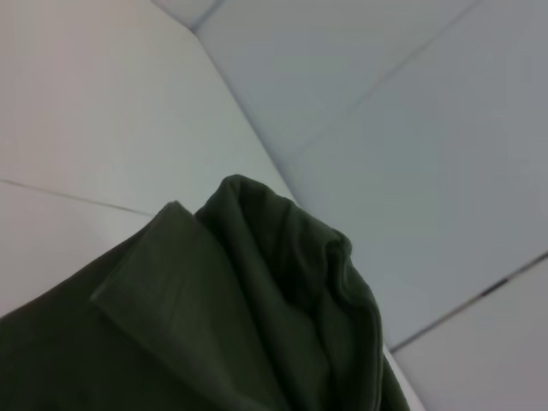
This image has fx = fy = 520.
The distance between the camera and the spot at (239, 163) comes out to 80 centimetres.
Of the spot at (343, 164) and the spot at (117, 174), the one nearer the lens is the spot at (117, 174).
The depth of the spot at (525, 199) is 73 centimetres.
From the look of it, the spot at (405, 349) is 78 centimetres from the camera.
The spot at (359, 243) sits 84 centimetres from the camera.
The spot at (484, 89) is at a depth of 78 centimetres.
